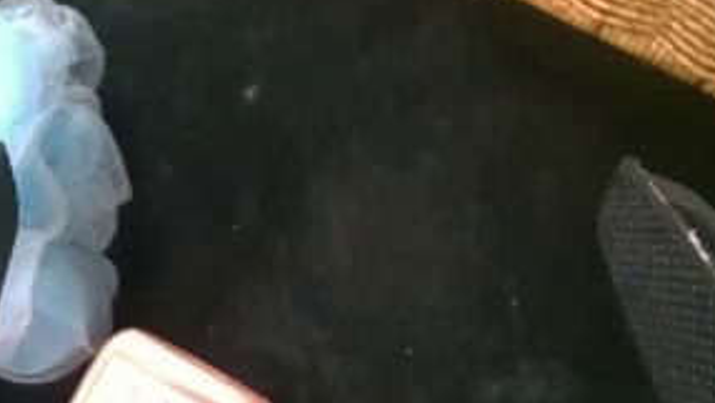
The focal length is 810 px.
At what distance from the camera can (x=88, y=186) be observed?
22.8cm

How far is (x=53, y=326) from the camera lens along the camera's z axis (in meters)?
0.212

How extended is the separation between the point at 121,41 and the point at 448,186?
127mm

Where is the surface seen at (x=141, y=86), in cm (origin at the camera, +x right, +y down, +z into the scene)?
(-7.5, -4.0, 27.4)

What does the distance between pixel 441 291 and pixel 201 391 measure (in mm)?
74

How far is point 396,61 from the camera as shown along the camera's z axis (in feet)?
0.864

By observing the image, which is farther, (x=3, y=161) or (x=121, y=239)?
(x=121, y=239)

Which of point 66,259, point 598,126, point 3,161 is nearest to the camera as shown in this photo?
point 3,161

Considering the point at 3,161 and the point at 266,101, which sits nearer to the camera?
the point at 3,161

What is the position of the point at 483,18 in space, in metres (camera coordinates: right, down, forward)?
(0.038, -0.057, 0.264)

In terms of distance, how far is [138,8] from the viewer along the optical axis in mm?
285

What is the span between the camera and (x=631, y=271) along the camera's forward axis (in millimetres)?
125

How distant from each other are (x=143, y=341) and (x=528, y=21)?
0.152 metres

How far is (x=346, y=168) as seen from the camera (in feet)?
0.832

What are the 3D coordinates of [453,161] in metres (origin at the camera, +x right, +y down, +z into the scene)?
(0.028, -0.012, 0.249)

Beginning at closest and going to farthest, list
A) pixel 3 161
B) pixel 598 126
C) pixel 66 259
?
pixel 3 161, pixel 66 259, pixel 598 126

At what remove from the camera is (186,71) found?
273 mm

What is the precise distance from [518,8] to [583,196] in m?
0.064

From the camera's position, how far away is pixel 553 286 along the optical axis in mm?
234

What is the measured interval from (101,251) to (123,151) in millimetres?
37

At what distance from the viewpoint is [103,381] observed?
0.222m

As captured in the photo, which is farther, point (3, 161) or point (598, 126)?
point (598, 126)
